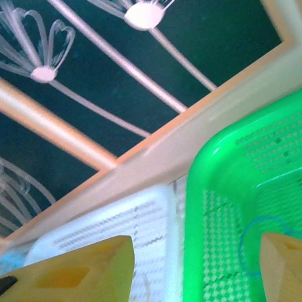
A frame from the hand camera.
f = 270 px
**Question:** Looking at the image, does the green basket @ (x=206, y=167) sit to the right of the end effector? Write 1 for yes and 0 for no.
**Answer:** 1

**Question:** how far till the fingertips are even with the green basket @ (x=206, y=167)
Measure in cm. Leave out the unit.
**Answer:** 22.6

